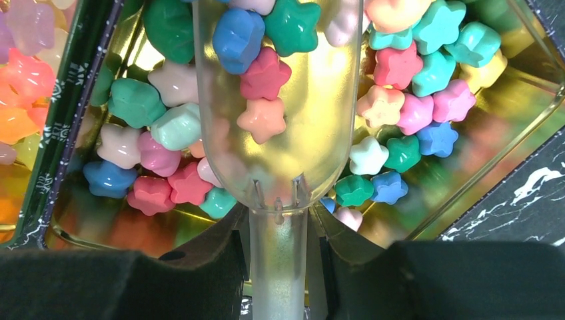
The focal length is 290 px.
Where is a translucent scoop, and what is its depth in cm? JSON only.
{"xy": [279, 173], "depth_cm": 10.9}
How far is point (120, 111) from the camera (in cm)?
12.1
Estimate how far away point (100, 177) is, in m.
0.136
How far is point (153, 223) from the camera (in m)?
0.165
